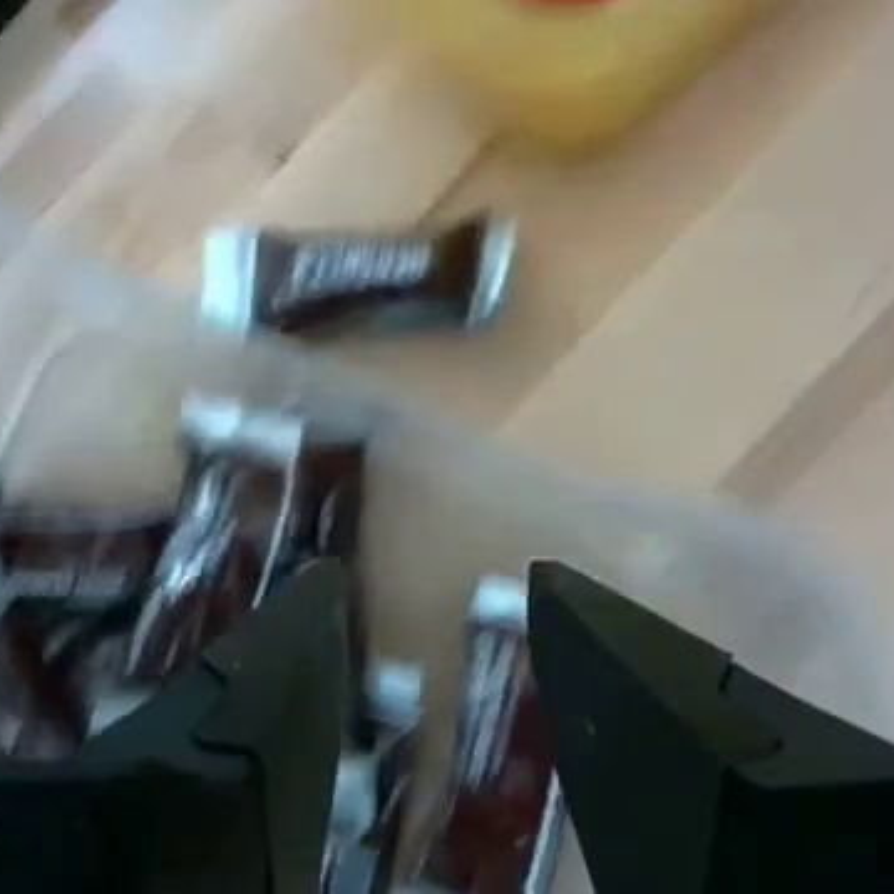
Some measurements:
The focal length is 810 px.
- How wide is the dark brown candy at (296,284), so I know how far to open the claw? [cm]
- 2.5 centimeters.
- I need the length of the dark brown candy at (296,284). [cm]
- 7.7 centimeters.
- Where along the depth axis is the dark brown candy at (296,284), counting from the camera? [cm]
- 20.3 centimeters.
